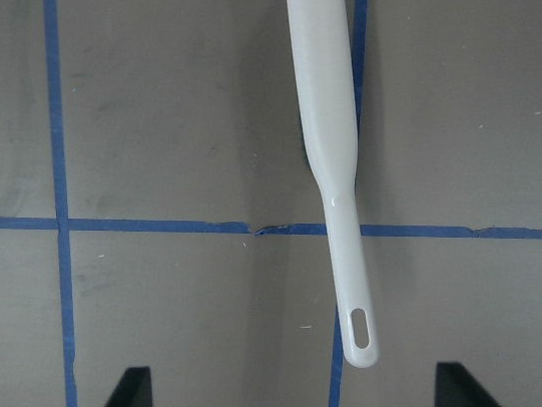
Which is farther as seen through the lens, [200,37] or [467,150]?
[467,150]

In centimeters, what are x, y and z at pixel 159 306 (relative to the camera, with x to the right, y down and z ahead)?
(-9.7, 9.0, 40.3)

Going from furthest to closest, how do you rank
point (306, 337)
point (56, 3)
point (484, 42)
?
1. point (306, 337)
2. point (484, 42)
3. point (56, 3)

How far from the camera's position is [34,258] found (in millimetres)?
387

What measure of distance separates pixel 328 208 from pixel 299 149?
0.228 ft

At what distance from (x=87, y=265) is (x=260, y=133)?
0.605 feet

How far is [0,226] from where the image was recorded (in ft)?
1.24

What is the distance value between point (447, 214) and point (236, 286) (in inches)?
7.55

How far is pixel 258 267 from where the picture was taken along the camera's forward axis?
0.40 m

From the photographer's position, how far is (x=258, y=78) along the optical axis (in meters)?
0.37

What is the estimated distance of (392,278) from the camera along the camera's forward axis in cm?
41.0

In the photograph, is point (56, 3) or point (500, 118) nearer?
point (56, 3)

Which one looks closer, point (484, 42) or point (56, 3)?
point (56, 3)

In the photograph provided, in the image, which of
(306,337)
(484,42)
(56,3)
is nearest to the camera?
(56,3)

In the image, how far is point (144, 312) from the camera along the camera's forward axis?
0.40m

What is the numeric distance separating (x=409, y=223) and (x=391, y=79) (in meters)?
0.12

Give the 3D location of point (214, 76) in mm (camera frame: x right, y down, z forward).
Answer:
(-44, -100, 366)

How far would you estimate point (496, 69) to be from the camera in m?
0.38

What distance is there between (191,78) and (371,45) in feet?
0.47

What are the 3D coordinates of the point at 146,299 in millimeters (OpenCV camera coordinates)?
(-108, 83, 401)

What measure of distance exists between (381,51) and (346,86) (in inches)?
2.75

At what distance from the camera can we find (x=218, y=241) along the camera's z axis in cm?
39.4

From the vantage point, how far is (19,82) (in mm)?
357
